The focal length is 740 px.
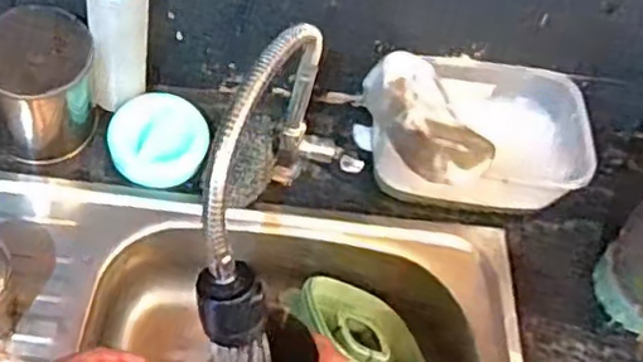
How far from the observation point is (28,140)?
73.2cm

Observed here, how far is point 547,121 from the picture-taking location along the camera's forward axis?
0.825m

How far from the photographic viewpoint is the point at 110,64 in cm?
72.7

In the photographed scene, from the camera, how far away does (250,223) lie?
29.41 inches

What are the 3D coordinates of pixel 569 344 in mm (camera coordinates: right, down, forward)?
(223, 152, 772)

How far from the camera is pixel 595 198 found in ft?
2.837

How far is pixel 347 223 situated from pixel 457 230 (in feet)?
0.359

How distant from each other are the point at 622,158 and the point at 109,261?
0.580 meters

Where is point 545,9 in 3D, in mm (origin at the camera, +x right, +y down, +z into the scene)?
(202, -163, 745)

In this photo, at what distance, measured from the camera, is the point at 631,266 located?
77.3 centimetres

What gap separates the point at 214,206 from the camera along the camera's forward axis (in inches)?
18.93

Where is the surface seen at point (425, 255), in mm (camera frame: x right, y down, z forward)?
(96, 72, 776)

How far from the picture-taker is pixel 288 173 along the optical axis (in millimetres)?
785

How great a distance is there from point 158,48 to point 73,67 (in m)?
0.138

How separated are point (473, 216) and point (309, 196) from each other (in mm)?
168

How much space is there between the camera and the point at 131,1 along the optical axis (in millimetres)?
669
